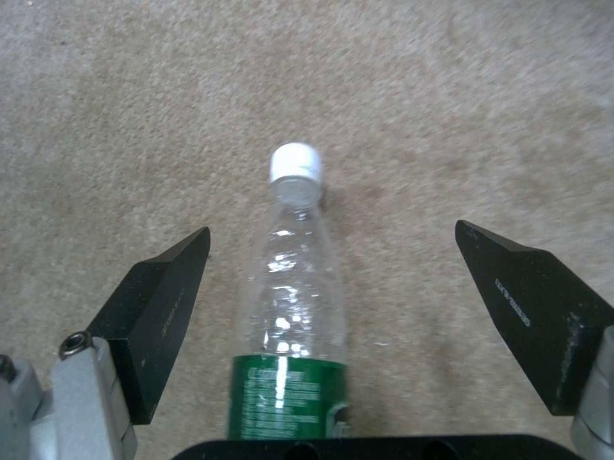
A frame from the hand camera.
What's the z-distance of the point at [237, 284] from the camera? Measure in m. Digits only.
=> 0.210
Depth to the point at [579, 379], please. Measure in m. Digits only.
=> 0.077
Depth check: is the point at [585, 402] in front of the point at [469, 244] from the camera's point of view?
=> Yes.
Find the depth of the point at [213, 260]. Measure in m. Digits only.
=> 0.215
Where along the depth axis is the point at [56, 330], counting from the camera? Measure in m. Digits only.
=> 0.211
